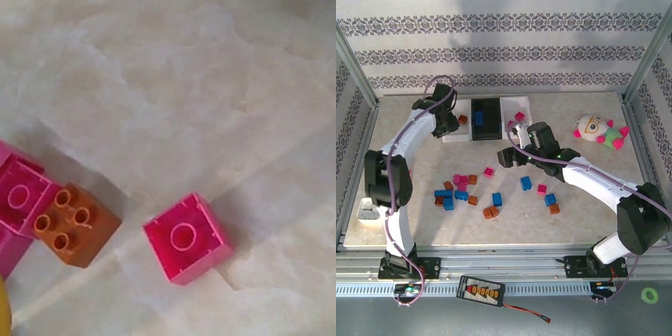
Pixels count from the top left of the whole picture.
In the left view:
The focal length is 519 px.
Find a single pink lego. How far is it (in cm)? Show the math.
Location: (188, 238)
Endpoints: (157, 255), (216, 223)
Apparent size = sqrt((216 - 157)^2 + (255 - 223)^2) = 67 px
Actual size: about 3.3 cm
Depth = focal length * actual size / apparent size = 519 * 3.3 / 67 = 25.6 cm
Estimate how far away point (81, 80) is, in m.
0.33
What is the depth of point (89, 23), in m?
0.35
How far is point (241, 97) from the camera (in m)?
0.29
